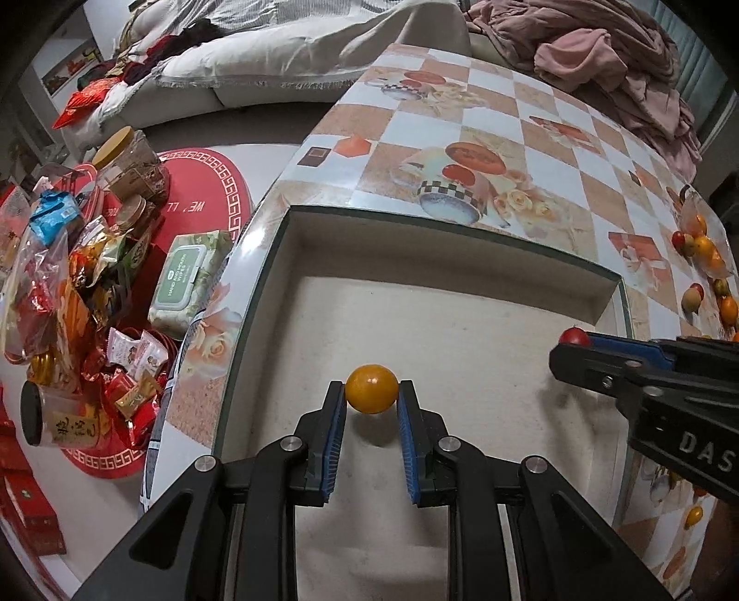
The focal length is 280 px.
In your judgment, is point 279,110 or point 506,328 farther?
point 279,110

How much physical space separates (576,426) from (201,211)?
59.0cm

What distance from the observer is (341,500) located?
119 millimetres

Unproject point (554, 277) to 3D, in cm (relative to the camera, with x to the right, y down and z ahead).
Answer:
(11.1, -2.4, 14.8)

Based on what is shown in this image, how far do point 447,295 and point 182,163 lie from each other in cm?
68.4

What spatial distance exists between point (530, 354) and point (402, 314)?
3.11 inches

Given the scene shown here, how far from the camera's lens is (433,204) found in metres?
0.184

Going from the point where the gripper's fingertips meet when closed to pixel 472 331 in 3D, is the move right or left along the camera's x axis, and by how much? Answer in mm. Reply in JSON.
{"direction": "right", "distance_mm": 55}

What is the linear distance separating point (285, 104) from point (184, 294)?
1.263 m

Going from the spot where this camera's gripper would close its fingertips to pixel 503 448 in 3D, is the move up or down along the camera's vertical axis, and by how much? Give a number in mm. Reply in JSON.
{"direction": "down", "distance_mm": 35}

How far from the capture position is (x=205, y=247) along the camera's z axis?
33.3 centimetres

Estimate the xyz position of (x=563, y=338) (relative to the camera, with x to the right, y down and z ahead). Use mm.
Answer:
(97, 12, 121)

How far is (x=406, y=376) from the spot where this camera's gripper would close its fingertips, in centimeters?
2.1

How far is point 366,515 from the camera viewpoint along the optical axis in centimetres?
11.6

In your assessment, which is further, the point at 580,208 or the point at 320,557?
the point at 580,208

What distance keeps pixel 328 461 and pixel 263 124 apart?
1403mm

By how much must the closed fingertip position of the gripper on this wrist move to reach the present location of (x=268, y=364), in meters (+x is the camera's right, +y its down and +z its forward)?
(-0.054, -0.009, 0.011)

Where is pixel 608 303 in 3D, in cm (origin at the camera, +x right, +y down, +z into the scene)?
(16.2, -0.9, 14.5)

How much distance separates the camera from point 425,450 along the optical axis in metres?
0.076

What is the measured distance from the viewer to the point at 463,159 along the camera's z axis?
0.201 m

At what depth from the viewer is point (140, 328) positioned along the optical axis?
30.6 cm

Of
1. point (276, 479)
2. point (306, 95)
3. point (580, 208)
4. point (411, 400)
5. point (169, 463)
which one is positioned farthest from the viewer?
point (306, 95)

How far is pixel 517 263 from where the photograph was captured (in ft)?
0.485

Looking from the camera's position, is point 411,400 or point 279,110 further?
point 279,110

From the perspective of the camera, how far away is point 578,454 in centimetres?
12.3

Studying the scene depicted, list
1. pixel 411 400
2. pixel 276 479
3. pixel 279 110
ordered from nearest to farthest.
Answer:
pixel 276 479 < pixel 411 400 < pixel 279 110

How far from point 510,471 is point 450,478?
19mm
